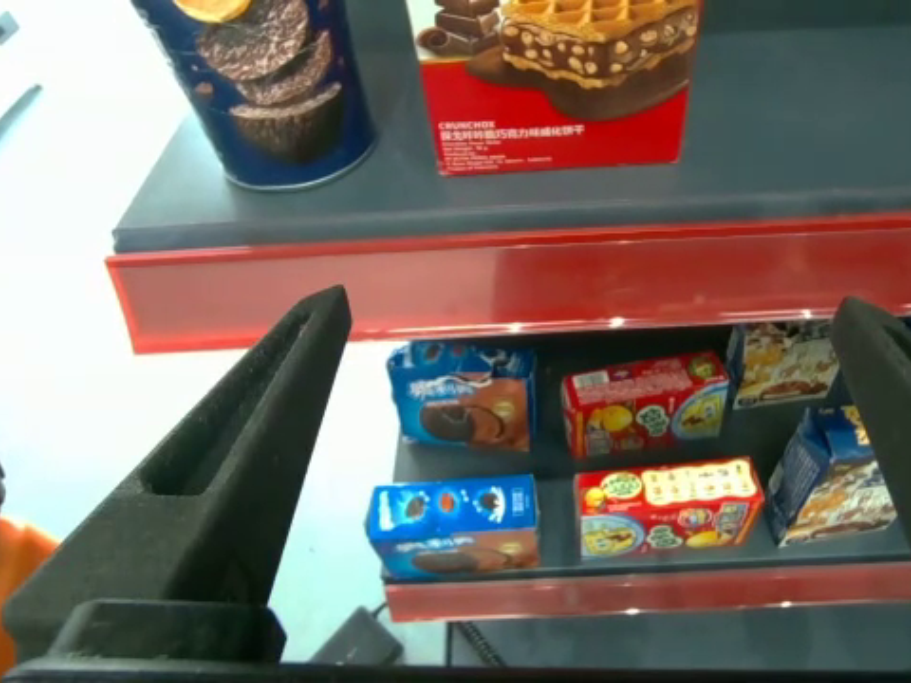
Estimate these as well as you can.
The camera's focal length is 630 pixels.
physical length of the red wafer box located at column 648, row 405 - 0.151 m
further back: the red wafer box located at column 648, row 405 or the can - the red wafer box
